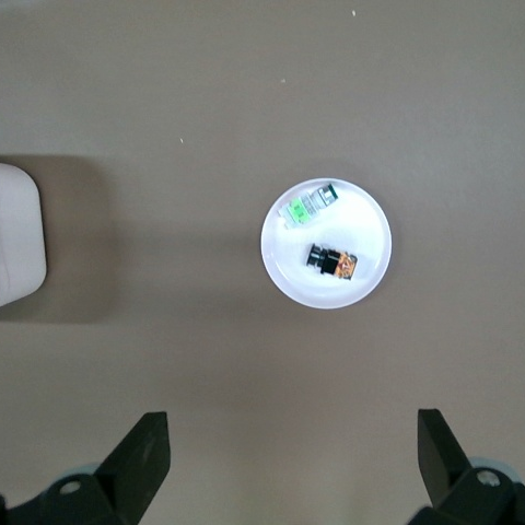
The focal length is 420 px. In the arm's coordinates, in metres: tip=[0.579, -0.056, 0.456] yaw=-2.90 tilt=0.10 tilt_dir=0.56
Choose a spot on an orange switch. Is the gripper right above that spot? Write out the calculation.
Orange switch: pixel (331, 263)
Spot straight below the gripper: (338, 261)
Offset right in the picture ≈ -0.010 m
Offset up in the picture ≈ -0.003 m
Picture right, in the arm's axes = (cos(yaw), sin(yaw)) = (cos(-2.90), sin(-2.90)) = (-0.971, -0.239)
Picture up, in the arm's axes = (-sin(yaw), cos(yaw)) = (0.239, -0.971)
Move = offset right × picture right + offset up × picture up = -0.010 × (-0.971, -0.239) + (-0.003) × (0.239, -0.971) = (0.009, 0.005) m
Target = tip + move = (0.579, -0.056) + (0.009, 0.005) = (0.588, -0.051) m
Distance to move = √(0.009² + 0.005²) = 0.010 m
Lined up (within 0.02 m)? 0.010 < 0.02, so yes
